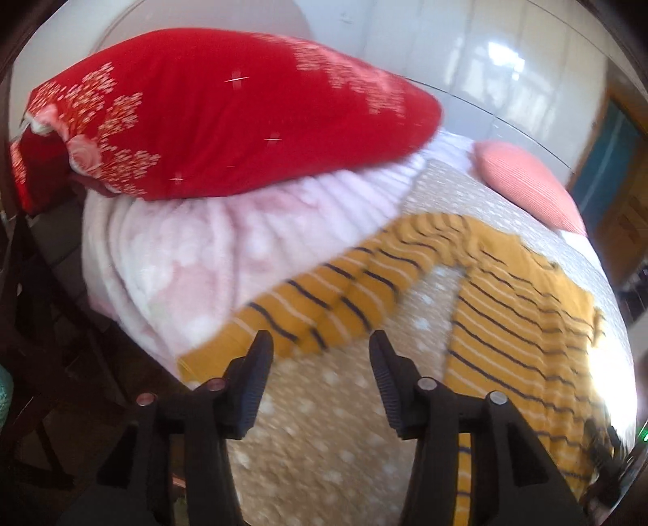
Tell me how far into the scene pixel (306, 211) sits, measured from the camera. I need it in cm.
34.6 cm, roughly.
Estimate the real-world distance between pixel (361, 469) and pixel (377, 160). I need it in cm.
About 49.0 cm apart.
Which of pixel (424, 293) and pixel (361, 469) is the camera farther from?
Farther: pixel (424, 293)
